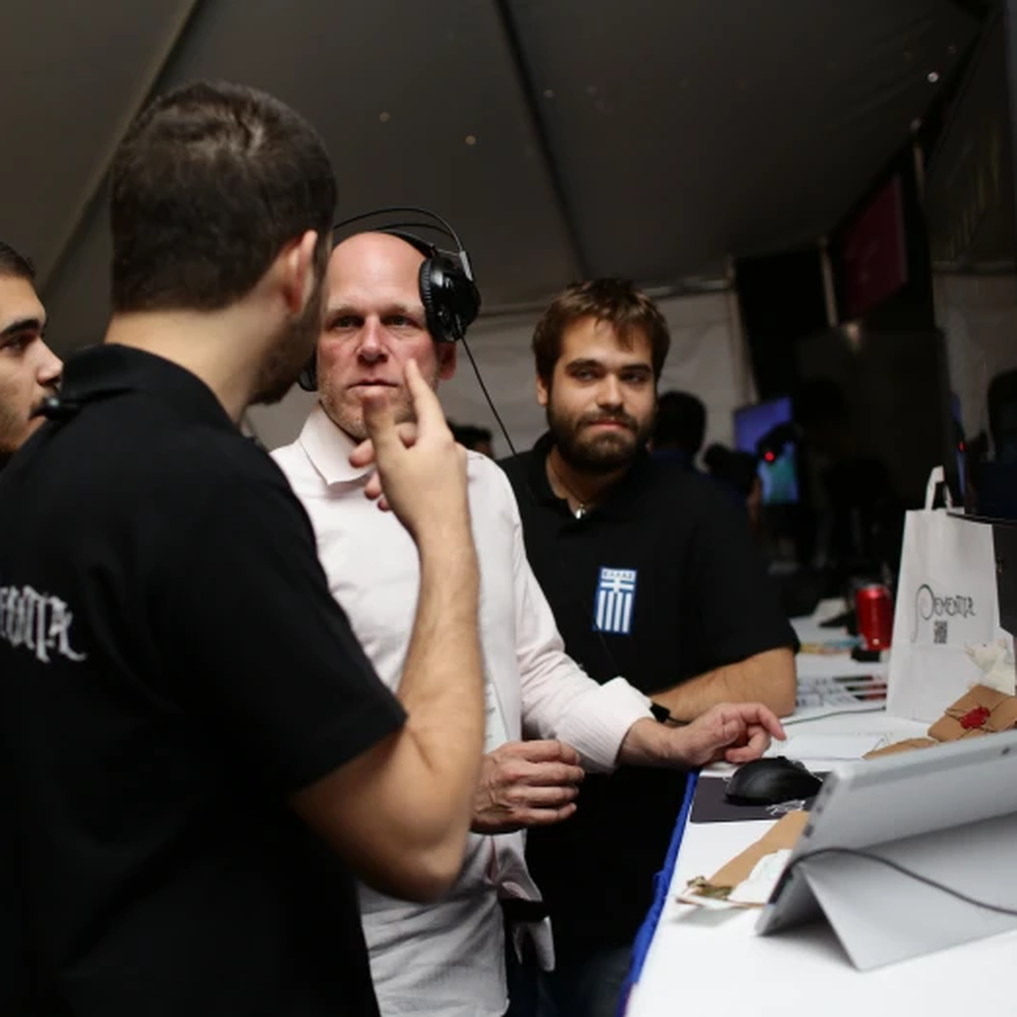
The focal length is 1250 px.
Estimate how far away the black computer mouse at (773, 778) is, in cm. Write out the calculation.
Endpoints: (725, 793), (821, 779)
Real size ≈ 11.6 cm
Size in the image = √((821 - 725)² + (793 - 779)²) = 97 px
Distance = focal length × real size / size in the image = 1250 × 11.6 / 97 = 149.5 cm
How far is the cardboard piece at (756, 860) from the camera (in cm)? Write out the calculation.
Endpoints: (678, 901), (807, 812)
Real size ≈ 14.9 cm
Size in the image = √((807 - 678)² + (901 - 812)²) = 157 px
Distance = focal length × real size / size in the image = 1250 × 14.9 / 157 = 118.6 cm
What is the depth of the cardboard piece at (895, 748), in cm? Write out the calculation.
Endpoints: (862, 756), (936, 740)
Real size ≈ 10.3 cm
Size in the image = √((936 - 862)² + (756 - 740)²) = 76 px
Distance = focal length × real size / size in the image = 1250 × 10.3 / 76 = 169.4 cm
